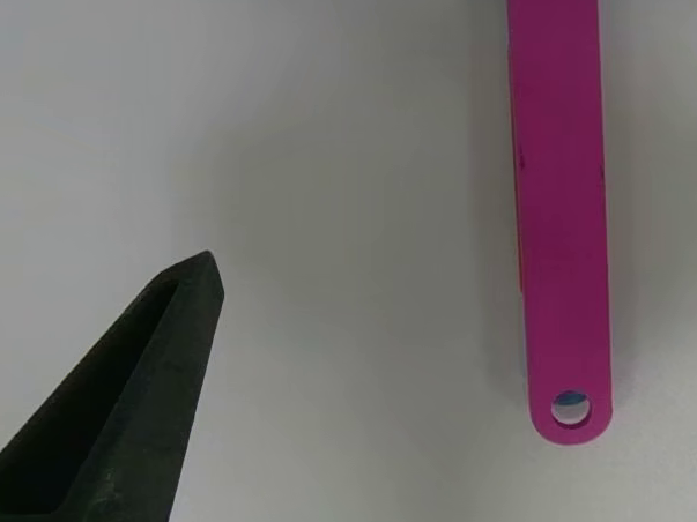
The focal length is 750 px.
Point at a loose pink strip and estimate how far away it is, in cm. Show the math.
Position in the image: (558, 171)
Edge pixels: (516, 170), (604, 167)
Span in pixels = √((604 − 516)² + (170 − 167)²) = 88 px
Real span ≈ 2.0 cm
Depth = focal length × real span / span in pixels = 750 × 2.0 / 88 = 17.0 cm
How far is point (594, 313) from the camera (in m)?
0.174
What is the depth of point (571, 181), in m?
0.169
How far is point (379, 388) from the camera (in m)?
0.194
